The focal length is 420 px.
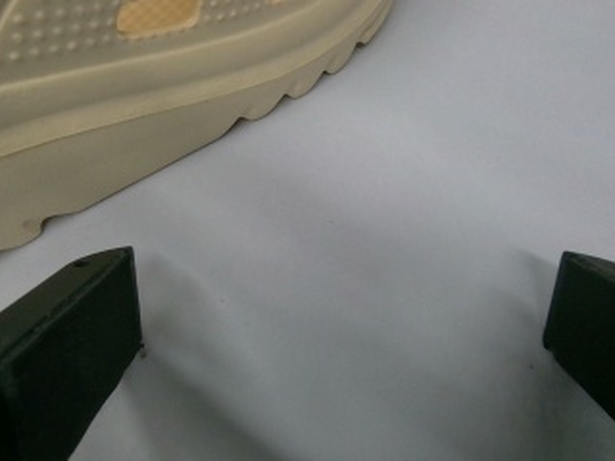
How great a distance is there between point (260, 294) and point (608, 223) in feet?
0.39

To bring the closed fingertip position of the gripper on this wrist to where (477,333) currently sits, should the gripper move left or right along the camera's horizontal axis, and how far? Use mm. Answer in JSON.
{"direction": "right", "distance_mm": 44}

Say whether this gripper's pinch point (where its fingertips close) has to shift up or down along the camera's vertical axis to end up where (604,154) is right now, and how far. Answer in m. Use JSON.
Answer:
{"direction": "up", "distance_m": 0.034}

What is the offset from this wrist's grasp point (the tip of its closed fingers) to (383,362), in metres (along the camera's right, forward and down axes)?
(0.015, 0.008, 0.031)

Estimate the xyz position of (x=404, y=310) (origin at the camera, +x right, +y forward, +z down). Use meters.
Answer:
(0.029, 0.127, 0.024)

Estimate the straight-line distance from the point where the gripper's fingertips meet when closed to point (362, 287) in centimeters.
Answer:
2.4

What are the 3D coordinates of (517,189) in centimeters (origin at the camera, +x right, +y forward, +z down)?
(7.4, 14.8, -1.5)

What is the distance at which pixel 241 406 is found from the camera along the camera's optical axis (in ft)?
0.38

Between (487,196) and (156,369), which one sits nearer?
(156,369)

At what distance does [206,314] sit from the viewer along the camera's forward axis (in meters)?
0.13

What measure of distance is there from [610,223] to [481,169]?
4.5cm

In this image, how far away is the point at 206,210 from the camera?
0.14 metres

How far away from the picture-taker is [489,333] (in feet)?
0.41

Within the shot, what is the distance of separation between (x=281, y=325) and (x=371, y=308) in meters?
0.03

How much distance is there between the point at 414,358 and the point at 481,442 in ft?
0.09

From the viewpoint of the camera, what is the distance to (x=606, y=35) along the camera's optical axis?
18.3cm

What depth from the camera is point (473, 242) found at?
138 millimetres

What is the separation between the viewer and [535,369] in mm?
96

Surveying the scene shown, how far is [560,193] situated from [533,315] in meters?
0.05

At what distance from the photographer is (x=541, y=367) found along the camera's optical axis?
96 mm

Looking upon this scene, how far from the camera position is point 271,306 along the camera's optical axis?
0.421ft

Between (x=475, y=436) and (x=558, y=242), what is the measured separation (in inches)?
2.70

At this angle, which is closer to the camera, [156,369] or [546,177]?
[156,369]

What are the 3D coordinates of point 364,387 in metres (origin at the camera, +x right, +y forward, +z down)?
(0.016, 0.117, 0.044)

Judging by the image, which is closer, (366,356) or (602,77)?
(366,356)
